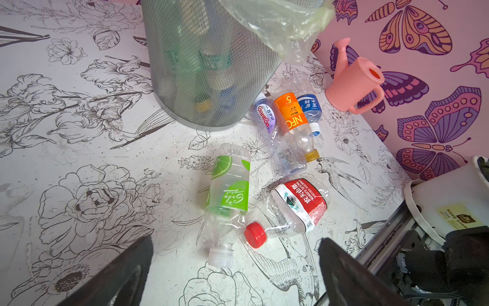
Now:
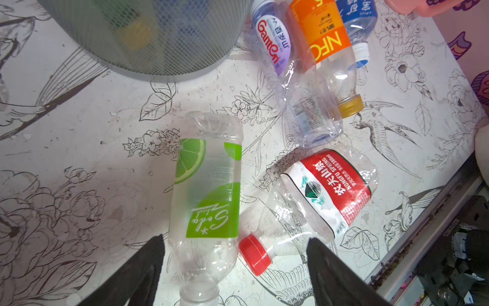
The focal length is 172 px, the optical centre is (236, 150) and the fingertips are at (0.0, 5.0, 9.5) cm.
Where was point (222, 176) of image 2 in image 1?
[240, 176]
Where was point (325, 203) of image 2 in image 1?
[299, 208]
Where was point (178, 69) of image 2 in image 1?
[214, 124]
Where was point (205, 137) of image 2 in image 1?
[231, 155]
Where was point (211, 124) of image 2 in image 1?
[233, 152]
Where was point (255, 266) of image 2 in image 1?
[257, 239]
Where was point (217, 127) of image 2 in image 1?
[236, 153]
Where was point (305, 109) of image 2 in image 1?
[285, 156]
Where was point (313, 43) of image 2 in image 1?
[287, 119]
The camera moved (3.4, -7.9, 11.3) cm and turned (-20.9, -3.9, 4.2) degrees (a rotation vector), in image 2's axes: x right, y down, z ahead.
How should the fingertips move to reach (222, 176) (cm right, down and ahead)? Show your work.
In image 1: (240, 176)
Lens distortion: small
With the camera's turn undone = (240, 176) rotated by (20.9, 3.9, -4.2) degrees = (252, 112)
Shift in y = 112 − 176 = -64 px
Pixels from centre = 112 − 150 = -38 px
Depth = (focal length × move down − pixels from centre × move ahead) / shift = (172 × (-7.9) − (-38) × 11.3) / (-64) = (-1358.8 − (-429.4)) / (-64) = -929.4 / (-64) = 14.5 cm
Right of the camera = (x − centre x) × depth / focal length = (222 − 236) × 14.5 / 172 = -1.2 cm
Down from the camera = (y − centre y) × depth / focal length = (176 − 150) × 14.5 / 172 = 2.2 cm
Offset = (right, down, depth) − fingertips = (-1.2, 2.2, 14.5) − (0.0, 5.0, 9.5) = (-1.2, -2.8, 5.0) cm
Between the fingers? no
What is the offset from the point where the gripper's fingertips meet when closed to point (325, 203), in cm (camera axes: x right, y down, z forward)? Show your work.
In image 1: (299, 208)
Lens distortion: small
With the camera's turn undone = (299, 208) rotated by (20.9, 3.9, -4.2) degrees = (311, 139)
Shift in y = 139 − 203 = -64 px
Pixels from centre = 139 − 150 = -11 px
Depth = (focal length × move down − pixels from centre × move ahead) / shift = (172 × (-7.9) − (-11) × 11.3) / (-64) = (-1358.8 − (-124.3)) / (-64) = -1234.5 / (-64) = 19.3 cm
Right of the camera ≈ 10.0 cm
Down from the camera ≈ 5.7 cm
Offset = (right, down, depth) − fingertips = (10.0, 5.7, 19.3) − (0.0, 5.0, 9.5) = (10.0, 0.7, 9.8) cm
Between the fingers? no
